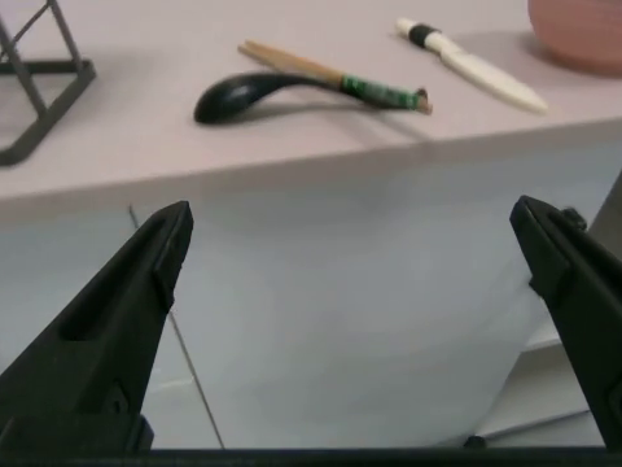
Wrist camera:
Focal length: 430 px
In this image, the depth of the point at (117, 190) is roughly 25.0 cm.
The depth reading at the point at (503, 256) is 39.1 cm.
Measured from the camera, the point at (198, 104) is 29.2 cm away.
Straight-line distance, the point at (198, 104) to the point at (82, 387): 25.2 cm.
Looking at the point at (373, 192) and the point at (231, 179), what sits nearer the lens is the point at (231, 179).
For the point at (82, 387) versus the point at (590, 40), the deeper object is the point at (590, 40).
